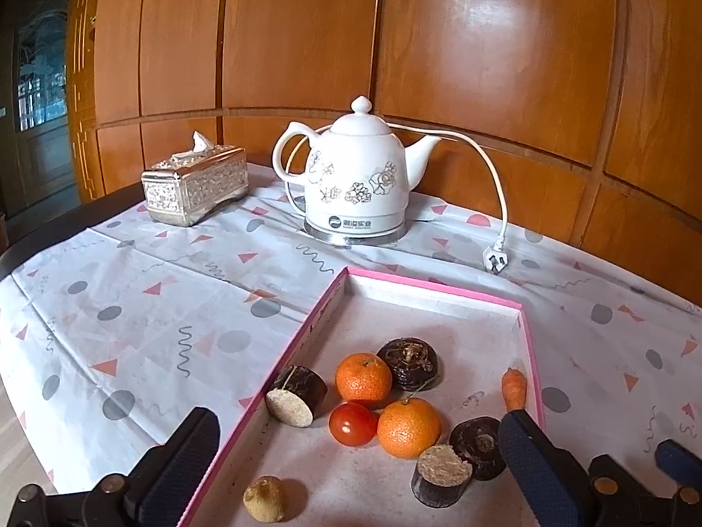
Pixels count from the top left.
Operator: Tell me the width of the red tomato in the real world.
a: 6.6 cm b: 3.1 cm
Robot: b: 3.1 cm
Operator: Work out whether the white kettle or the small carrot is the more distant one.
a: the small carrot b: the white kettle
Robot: b: the white kettle
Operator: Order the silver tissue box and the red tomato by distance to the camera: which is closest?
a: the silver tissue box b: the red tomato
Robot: b: the red tomato
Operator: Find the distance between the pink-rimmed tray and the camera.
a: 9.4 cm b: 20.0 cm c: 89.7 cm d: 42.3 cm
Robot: b: 20.0 cm
